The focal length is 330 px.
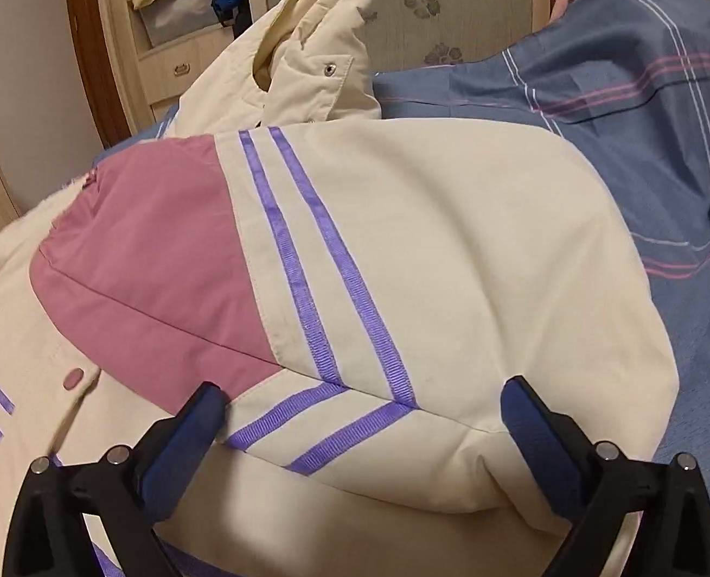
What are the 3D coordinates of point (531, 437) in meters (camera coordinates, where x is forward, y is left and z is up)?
(0.078, -0.049, -0.042)

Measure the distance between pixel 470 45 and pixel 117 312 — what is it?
972 mm

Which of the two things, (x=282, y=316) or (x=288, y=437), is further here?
(x=282, y=316)

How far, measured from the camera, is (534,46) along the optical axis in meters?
0.43

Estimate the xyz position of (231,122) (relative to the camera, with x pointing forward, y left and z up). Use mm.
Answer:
(267, 114, 152)

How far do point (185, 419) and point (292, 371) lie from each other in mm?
40

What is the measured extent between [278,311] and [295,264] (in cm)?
2.0

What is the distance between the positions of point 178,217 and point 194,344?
0.07 meters

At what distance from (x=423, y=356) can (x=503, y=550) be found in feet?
0.23

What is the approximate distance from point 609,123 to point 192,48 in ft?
3.86

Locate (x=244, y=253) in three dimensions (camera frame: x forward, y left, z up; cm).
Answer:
(13.3, 4.5, 1.5)

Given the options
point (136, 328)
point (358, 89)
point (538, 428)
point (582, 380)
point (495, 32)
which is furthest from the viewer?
point (495, 32)

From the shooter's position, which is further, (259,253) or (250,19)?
(250,19)

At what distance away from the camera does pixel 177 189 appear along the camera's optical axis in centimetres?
15.8

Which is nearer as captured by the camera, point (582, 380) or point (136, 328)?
point (582, 380)

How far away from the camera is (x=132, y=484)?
0.05 m

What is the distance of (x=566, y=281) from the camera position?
0.11 m

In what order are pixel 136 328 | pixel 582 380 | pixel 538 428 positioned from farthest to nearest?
pixel 136 328 → pixel 582 380 → pixel 538 428

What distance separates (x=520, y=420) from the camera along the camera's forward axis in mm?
85

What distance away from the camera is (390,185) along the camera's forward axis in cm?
14.6

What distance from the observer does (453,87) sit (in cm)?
49.2

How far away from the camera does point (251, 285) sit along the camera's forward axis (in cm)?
12.4

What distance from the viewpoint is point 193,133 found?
27.6 centimetres
